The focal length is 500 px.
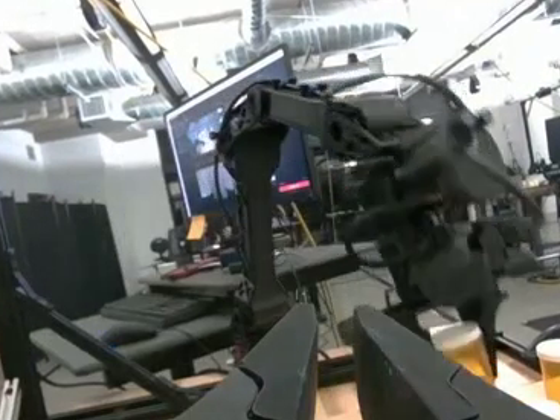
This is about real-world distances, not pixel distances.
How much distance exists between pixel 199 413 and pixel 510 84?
19.109 feet

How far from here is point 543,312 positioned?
11.637ft

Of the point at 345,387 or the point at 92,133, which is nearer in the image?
the point at 345,387

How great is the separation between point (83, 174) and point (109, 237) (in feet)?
2.198

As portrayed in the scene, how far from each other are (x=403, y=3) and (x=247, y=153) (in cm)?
455.8

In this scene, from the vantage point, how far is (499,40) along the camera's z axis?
17.057 feet

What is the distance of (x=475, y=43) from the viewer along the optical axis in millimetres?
4919

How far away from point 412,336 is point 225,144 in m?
0.619

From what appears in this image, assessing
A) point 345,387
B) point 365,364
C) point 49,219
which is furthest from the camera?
point 49,219

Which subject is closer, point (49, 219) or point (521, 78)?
point (49, 219)

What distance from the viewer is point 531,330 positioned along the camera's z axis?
10.579 feet

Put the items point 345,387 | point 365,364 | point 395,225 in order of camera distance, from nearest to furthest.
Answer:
point 365,364, point 395,225, point 345,387

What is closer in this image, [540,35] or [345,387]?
[345,387]

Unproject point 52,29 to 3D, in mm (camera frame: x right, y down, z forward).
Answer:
(-1837, -1453, 4113)

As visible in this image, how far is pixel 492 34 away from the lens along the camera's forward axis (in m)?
4.862

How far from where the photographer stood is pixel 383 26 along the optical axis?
4728 millimetres

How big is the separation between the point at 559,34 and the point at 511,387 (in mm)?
5441

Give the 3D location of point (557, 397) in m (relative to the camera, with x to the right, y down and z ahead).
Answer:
(0.254, 0.171, 0.431)

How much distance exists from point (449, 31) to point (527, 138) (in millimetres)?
1363

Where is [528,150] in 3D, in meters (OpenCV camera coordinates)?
(2.589, -0.615, 5.074)

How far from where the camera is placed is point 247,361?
76mm

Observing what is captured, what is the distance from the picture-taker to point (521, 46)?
5139 mm

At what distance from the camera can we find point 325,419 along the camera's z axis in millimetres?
632
